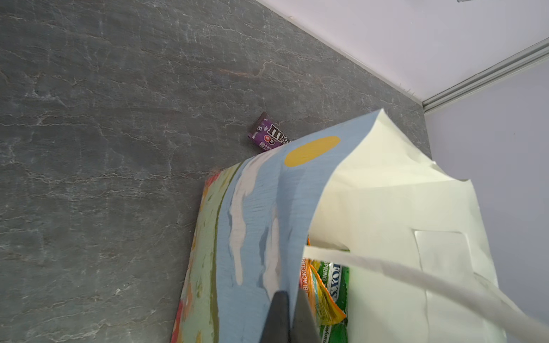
Between point (156, 244) and point (187, 114), which is nearer the lens?
Point (156, 244)
From the camera, how far is point (527, 139)? Answer in inches.
23.2 inches
is point (483, 45) more distant from the lens than point (100, 197)
Answer yes or no.
Yes
Is point (270, 6) out past 10 inches from the camera? Answer yes or no.
Yes
Any idea how far point (179, 152) is from point (100, 197)? Answer in inches.
4.0 inches
Depth reading at point (179, 152)? Answer in inches.
13.1 inches
Please determine how far apart point (483, 45) and point (187, 114) are. Answer in inches.
30.4 inches
